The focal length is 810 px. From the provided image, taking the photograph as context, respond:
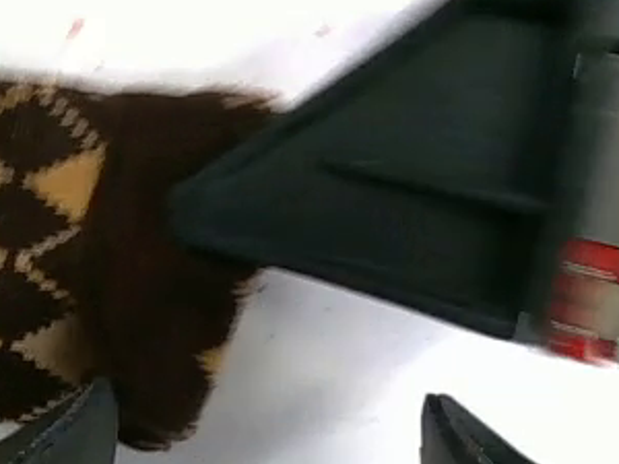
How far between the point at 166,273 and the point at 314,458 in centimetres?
7.7

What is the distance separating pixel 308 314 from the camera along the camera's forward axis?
23.0cm

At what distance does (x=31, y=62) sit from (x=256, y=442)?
113 millimetres

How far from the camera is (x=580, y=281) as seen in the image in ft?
0.427

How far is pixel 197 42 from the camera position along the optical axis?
0.719ft

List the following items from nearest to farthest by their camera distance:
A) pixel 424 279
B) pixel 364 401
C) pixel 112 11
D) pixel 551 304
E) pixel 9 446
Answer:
pixel 9 446 < pixel 551 304 < pixel 424 279 < pixel 112 11 < pixel 364 401

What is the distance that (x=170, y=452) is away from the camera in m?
0.204

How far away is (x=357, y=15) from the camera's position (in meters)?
0.249

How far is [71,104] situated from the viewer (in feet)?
0.625

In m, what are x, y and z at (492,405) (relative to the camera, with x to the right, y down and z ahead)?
(0.061, 0.058, 0.266)

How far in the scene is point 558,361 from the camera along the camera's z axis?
28.5 cm

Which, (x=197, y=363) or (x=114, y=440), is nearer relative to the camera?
(x=114, y=440)

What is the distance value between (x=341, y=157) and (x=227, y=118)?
0.118ft

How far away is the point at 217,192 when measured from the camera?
0.172 m

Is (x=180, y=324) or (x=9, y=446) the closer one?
(x=9, y=446)

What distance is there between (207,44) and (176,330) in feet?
0.262

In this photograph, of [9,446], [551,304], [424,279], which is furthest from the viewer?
[424,279]

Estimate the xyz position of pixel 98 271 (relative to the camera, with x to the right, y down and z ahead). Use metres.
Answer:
(-0.049, 0.009, 0.188)

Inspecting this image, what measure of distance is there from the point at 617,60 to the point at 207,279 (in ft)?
0.332

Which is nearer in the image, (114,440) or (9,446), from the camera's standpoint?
(9,446)

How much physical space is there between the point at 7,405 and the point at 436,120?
0.113 meters

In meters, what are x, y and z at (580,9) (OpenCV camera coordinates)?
(0.046, -0.038, 0.142)

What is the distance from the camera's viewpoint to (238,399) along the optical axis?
0.709ft
